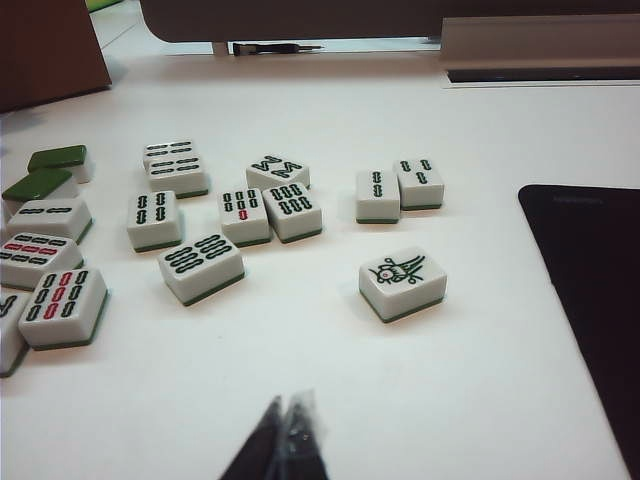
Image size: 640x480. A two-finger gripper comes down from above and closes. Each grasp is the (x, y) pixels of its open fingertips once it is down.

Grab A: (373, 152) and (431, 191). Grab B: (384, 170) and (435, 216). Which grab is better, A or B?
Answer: B

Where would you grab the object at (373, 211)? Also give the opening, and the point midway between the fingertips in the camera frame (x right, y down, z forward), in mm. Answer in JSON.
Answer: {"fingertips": [[343, 196], [455, 201]], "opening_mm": 89, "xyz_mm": [56, -34, 363]}

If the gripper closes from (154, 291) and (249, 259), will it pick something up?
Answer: Yes

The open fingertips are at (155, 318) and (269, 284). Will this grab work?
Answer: No

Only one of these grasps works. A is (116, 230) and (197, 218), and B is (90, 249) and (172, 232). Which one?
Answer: A

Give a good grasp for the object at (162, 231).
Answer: [[118, 233], [196, 218]]

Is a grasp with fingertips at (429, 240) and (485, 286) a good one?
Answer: No

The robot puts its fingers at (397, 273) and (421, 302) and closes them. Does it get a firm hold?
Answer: No

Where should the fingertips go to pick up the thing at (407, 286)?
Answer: [[330, 294], [443, 258]]

